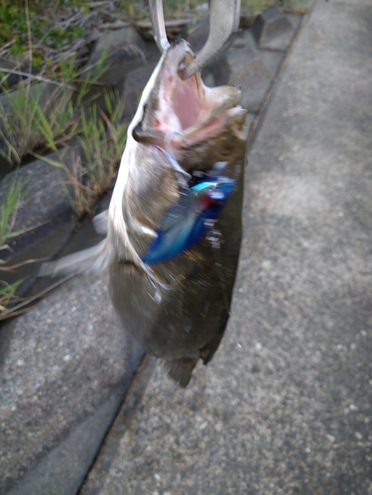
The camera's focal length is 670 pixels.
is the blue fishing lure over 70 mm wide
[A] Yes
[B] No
B
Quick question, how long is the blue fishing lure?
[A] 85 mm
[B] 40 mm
A
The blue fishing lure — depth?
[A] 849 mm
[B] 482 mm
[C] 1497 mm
B
